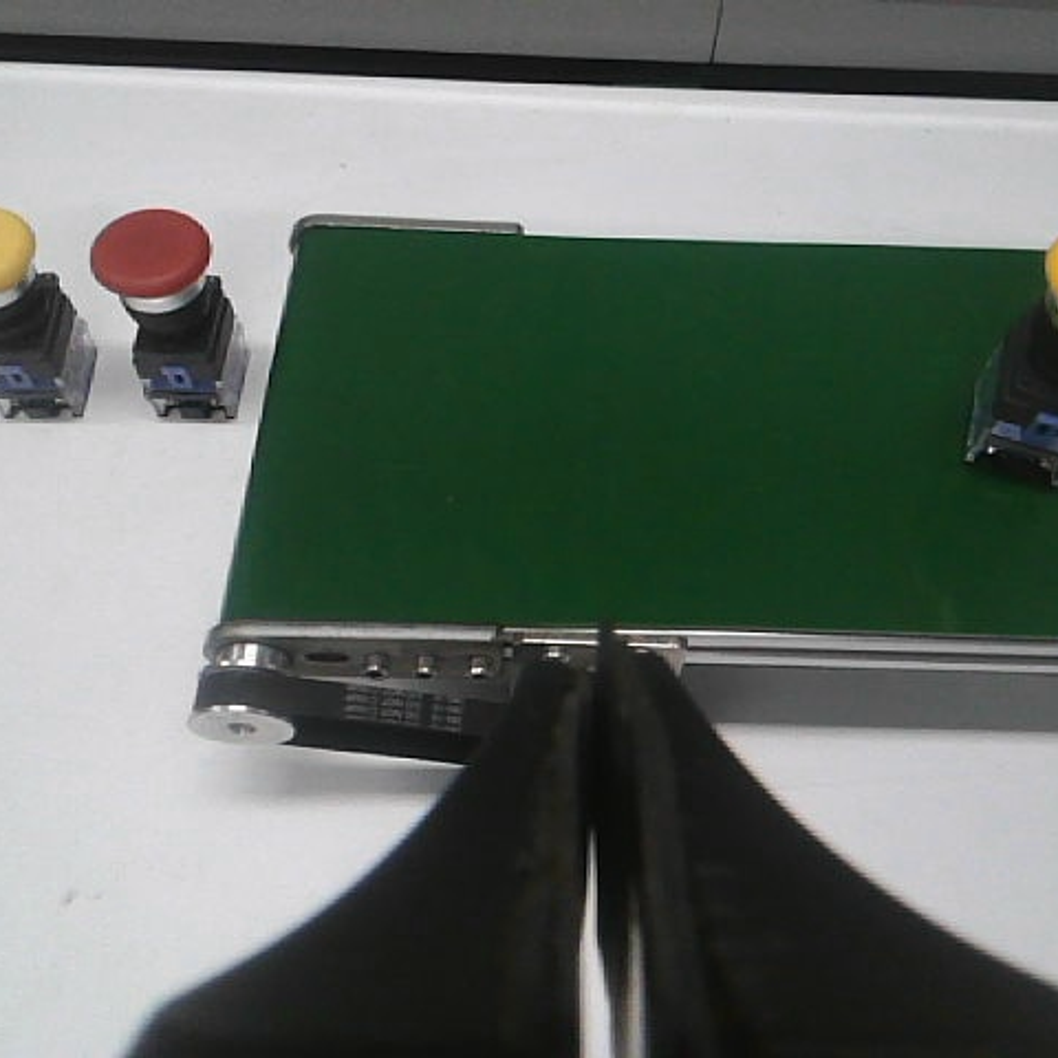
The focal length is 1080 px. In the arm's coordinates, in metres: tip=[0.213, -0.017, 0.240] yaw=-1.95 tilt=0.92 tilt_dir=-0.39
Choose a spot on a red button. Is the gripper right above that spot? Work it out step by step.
Red button: at (153, 252)
Going straight down, the gripper lands at: (540, 1031)
Error right in the image ≈ -0.137 m
Error up in the image ≈ 0.220 m
Image right, in the arm's axes = (cos(yaw), sin(yaw)) = (cos(-1.95), sin(-1.95)) = (-0.370, -0.929)
Image up, in the arm's axes = (-sin(yaw), cos(yaw)) = (0.929, -0.370)
Move = error right × image right + error up × image up = -0.137 × (-0.370, -0.929) + 0.220 × (0.929, -0.370) = (0.255, 0.046) m
Target = tip + move = (0.213, -0.017) + (0.255, 0.046) = (0.468, 0.029) m
Length of the move = √(0.255² + 0.046²) = 0.259 m
Lined up (within 0.02 m)? 0.259 ≥ 0.02, so no
